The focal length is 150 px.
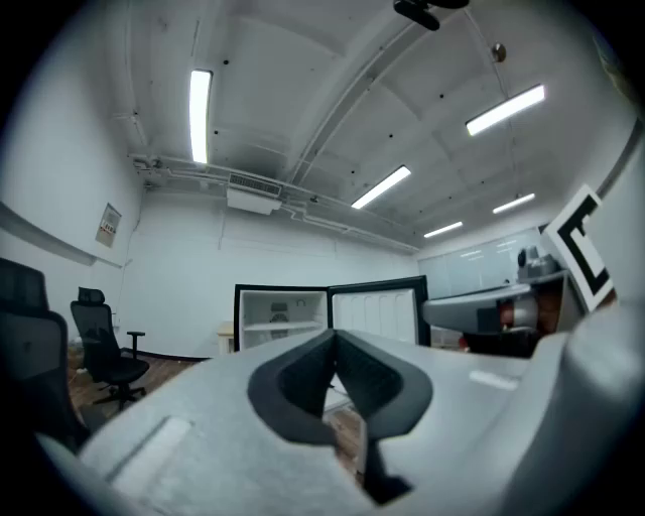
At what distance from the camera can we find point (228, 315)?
7.489 ft

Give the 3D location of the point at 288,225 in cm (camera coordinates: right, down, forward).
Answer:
(-81.7, -68.8, 320.5)

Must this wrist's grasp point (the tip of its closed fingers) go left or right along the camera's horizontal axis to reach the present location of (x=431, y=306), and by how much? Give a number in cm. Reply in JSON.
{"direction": "right", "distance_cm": 9.3}

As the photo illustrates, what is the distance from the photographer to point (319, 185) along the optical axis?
3.057m

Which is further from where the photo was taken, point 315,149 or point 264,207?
point 264,207

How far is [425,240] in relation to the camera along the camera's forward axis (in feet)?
16.444

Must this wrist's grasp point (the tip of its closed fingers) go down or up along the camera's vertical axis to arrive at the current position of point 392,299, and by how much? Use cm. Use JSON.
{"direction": "down", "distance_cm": 8.9}

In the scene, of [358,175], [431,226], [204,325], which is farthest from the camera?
[431,226]

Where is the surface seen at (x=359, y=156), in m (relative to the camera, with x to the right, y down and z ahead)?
(0.579, -1.771, 2.371)

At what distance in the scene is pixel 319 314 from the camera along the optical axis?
0.719 meters

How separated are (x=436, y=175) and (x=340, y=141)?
2.218 meters

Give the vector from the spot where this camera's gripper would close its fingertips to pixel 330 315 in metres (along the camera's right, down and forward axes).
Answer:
(0.008, 0.206, 0.530)

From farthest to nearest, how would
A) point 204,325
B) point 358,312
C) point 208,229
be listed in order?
1. point 208,229
2. point 204,325
3. point 358,312

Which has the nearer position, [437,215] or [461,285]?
[461,285]

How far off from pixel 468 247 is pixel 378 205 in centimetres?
315.8

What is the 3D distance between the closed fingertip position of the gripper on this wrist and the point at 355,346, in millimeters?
27

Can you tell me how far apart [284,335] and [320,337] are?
799mm

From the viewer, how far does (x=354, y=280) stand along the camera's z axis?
12.402 feet

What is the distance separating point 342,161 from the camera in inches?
97.74

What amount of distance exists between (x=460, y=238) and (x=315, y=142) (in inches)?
197.08

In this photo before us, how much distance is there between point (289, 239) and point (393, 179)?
7.364 ft

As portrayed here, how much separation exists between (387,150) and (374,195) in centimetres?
85.9

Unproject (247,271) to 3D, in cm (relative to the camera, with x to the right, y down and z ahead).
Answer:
(-145.3, 27.2, 260.8)

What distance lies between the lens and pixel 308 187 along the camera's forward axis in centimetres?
309.5

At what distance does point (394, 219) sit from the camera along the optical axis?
4.369m

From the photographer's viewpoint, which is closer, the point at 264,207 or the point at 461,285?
the point at 264,207

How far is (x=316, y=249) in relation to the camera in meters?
3.428
